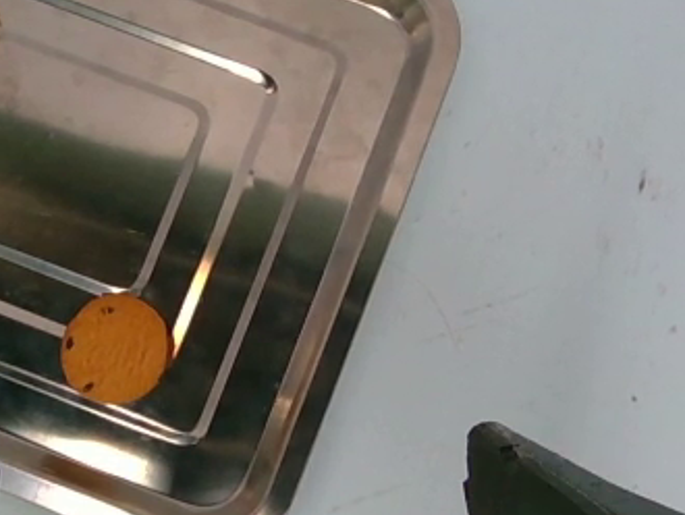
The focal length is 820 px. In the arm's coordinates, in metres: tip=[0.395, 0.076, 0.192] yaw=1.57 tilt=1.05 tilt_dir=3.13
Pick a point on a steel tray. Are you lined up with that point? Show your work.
Steel tray: at (194, 119)
Where the gripper would land, going straight down: (228, 460)
Gap right in the picture ≈ -0.013 m
Gap up in the picture ≈ 0.138 m
Picture right, in the arm's axes = (cos(yaw), sin(yaw)) = (cos(1.57), sin(1.57)) = (0.001, 1.000)
Picture up, in the arm's axes = (-sin(yaw), cos(yaw)) = (-1.000, 0.001)
Move = gap right × picture right + gap up × picture up = -0.013 × (0.001, 1.000) + 0.138 × (-1.000, 0.001) = (-0.138, -0.013) m
New position = tip + move = (0.395, 0.076) + (-0.138, -0.013) = (0.257, 0.063) m
Distance to move = √((-0.138)² + (-0.013)²) = 0.139 m
Lined up (within 0.02 m)? 0.139 ≥ 0.02, so no
